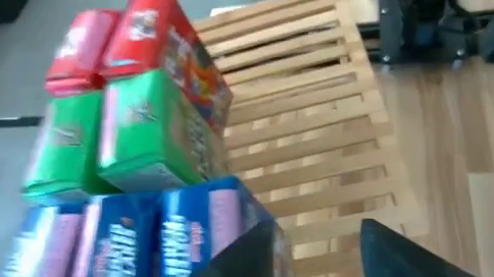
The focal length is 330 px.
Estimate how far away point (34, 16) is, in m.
2.52
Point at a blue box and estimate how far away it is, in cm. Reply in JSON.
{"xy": [113, 261], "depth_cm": 15.5}
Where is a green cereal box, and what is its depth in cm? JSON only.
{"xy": [161, 151], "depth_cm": 18.6}
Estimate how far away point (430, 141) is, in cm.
46.2
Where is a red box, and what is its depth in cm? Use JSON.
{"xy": [72, 78], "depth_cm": 23.1}
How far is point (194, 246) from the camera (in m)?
0.15
